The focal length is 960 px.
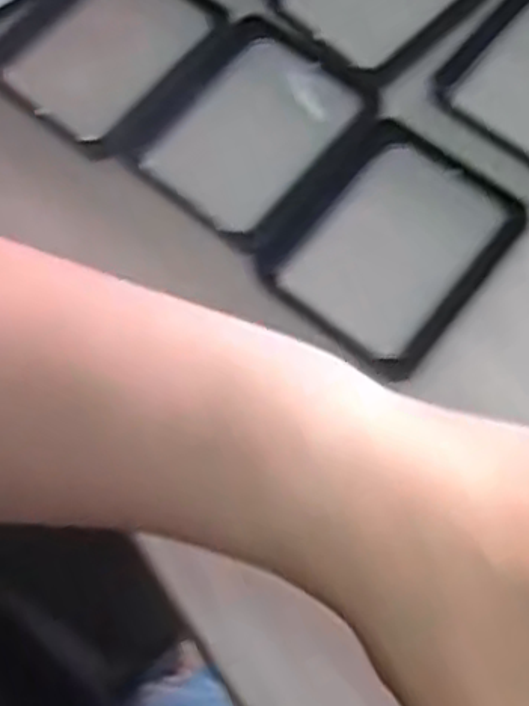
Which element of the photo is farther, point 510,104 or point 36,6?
point 36,6

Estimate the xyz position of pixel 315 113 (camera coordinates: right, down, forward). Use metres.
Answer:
(0.019, -0.089, 0.352)

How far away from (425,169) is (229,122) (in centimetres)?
7.5

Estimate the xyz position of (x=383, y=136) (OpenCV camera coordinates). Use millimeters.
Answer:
(43, -79, 345)

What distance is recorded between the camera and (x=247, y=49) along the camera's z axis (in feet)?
1.193

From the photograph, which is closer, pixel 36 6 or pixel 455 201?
pixel 455 201

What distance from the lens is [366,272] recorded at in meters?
0.328

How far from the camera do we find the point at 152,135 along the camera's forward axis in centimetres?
35.5

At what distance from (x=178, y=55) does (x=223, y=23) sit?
0.022m

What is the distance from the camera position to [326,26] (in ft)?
1.224

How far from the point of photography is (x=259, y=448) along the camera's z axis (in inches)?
7.87

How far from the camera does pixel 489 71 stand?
352mm

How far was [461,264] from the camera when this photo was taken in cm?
32.9

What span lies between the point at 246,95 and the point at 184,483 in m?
0.196

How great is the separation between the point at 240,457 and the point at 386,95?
0.648ft

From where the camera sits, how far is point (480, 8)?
1.191ft

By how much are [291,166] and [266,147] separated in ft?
0.041

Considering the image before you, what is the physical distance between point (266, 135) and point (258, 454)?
18.1 centimetres

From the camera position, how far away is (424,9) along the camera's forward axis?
36.6cm

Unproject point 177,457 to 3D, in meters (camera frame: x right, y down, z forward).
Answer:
(-0.018, 0.021, 0.202)
